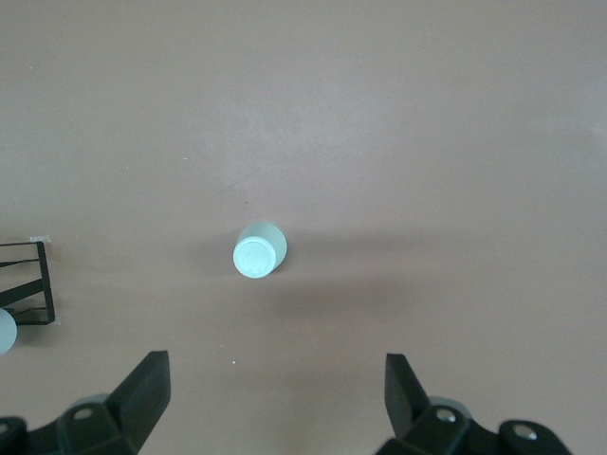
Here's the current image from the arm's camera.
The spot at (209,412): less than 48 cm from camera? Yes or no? no
